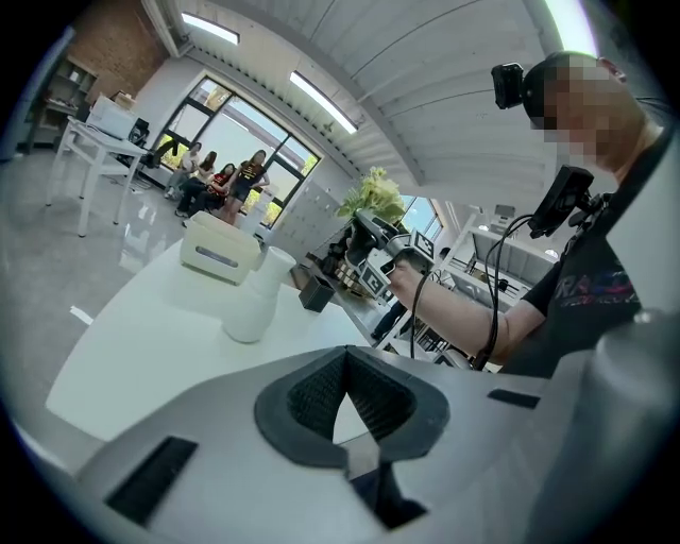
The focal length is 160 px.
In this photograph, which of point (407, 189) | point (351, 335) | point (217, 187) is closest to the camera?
point (351, 335)

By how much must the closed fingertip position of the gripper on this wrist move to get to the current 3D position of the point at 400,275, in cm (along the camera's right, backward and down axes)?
(9.8, -17.3, -4.1)

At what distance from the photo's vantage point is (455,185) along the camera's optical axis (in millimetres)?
1975

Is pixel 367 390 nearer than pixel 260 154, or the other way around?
pixel 367 390

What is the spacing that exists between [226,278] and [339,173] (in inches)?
155.25

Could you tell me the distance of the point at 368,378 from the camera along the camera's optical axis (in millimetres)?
81

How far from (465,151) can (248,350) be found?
260.2 centimetres

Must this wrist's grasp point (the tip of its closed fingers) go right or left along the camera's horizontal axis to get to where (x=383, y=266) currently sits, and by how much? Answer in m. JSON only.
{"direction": "right", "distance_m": 0.063}

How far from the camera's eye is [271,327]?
0.391m

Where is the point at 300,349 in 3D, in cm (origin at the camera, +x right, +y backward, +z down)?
(-11.0, -39.1, 21.3)

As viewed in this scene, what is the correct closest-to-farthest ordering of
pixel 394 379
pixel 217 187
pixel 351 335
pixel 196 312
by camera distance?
pixel 394 379, pixel 196 312, pixel 351 335, pixel 217 187

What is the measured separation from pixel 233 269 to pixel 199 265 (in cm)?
9.6

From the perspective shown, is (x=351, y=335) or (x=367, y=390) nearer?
(x=367, y=390)

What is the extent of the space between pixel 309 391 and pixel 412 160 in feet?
9.829

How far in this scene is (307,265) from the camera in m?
3.804

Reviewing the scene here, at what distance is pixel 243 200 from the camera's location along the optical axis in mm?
2463

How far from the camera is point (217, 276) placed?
40.9 centimetres

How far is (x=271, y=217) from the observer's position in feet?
11.526

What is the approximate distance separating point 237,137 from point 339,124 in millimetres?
2162

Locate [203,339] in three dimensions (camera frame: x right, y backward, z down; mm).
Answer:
(-258, -229, 132)

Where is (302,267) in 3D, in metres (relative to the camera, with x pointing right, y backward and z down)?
(-0.926, -3.675, -0.037)

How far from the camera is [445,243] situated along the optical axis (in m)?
4.491

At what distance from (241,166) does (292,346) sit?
315.1 centimetres

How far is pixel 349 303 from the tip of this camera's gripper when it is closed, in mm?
2954

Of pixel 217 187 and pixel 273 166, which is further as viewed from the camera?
pixel 273 166

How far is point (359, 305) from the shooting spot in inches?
125.41

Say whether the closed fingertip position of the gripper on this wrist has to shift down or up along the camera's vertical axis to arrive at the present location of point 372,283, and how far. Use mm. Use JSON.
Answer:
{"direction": "up", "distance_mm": 29}
